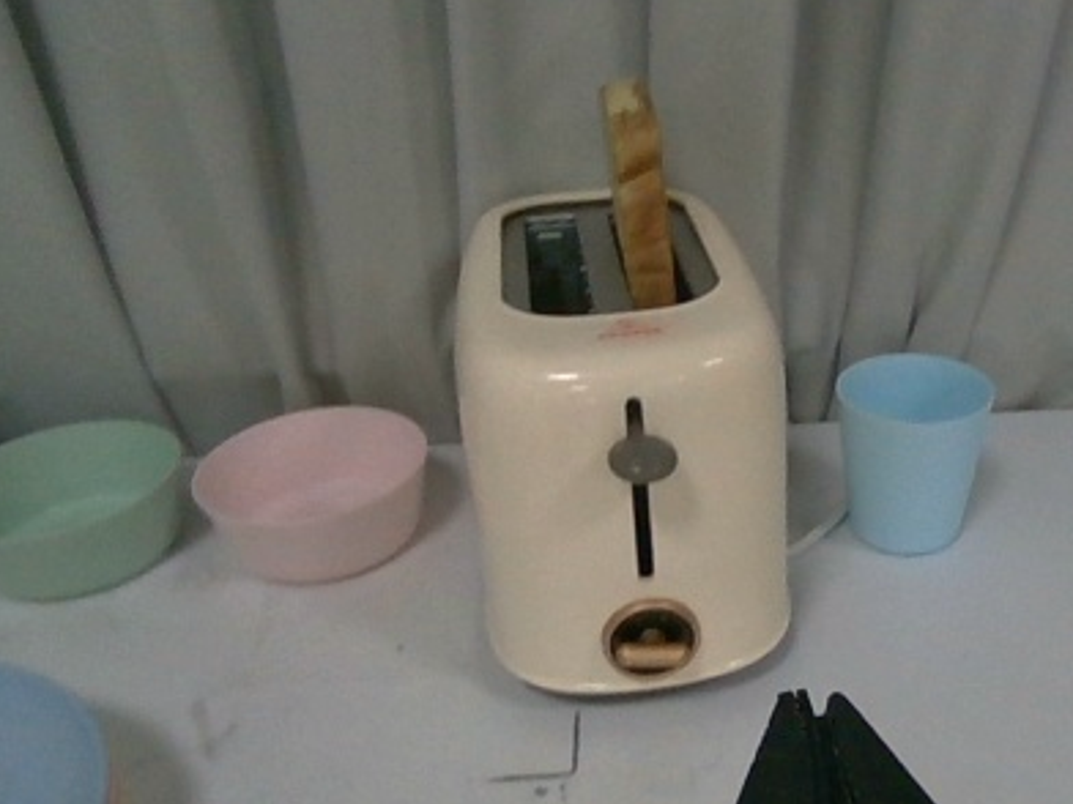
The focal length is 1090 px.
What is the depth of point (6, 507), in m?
0.587
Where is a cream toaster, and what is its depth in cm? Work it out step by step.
Location: (628, 430)
Edge pixels: (466, 454), (783, 427)
Span in pixels = sqrt((783 - 466)**2 + (454 - 427)**2) = 318 px
Actual span ~ 12.4 cm
Distance = focal length * actual span / span in pixels = 1090 * 12.4 / 318 = 42.5 cm
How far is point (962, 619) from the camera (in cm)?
51.8
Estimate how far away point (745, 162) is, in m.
0.552
